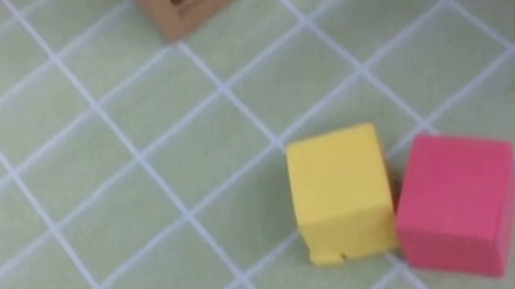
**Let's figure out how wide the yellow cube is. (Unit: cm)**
About 3.5 cm, judging by the image.

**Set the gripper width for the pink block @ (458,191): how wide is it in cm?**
3.9 cm

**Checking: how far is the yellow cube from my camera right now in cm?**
34.2 cm, roughly.

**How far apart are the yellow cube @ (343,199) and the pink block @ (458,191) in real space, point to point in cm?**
Roughly 4.1 cm in a straight line.

